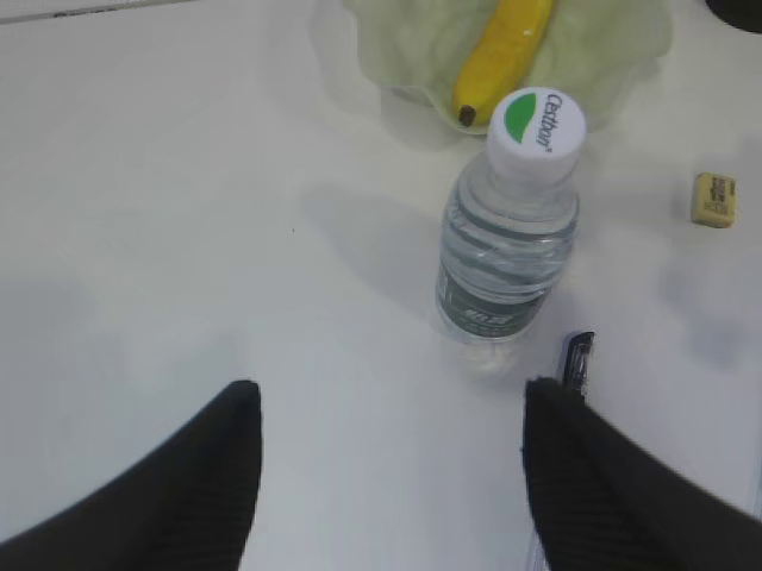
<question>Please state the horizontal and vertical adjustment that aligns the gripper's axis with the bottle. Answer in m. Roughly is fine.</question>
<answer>right: 0.05 m, then up: 0.00 m</answer>
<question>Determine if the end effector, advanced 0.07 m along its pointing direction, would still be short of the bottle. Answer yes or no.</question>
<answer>yes</answer>
